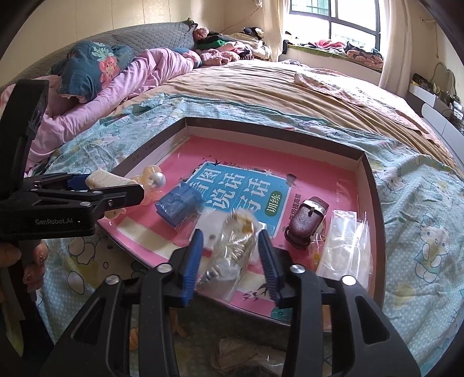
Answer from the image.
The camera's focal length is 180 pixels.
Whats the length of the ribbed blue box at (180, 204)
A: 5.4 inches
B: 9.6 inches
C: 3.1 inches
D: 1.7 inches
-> D: 1.7 inches
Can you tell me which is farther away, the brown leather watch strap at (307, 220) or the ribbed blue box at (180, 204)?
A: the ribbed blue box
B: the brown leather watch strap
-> A: the ribbed blue box
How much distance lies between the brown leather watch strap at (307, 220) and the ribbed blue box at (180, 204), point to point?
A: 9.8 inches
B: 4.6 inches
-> B: 4.6 inches
